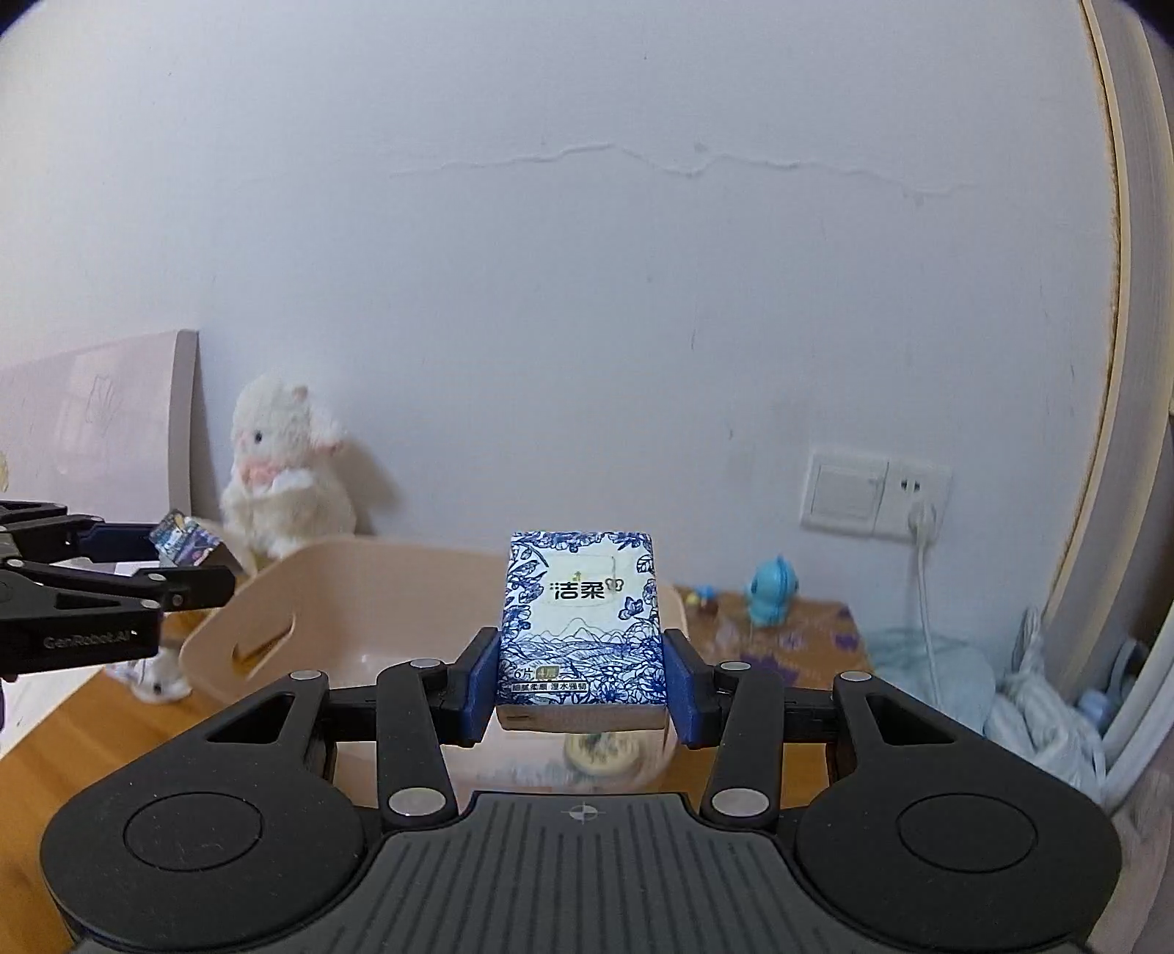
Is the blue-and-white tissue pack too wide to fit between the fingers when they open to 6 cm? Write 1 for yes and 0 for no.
0
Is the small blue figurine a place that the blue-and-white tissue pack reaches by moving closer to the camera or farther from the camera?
farther
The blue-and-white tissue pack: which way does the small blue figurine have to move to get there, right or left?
left
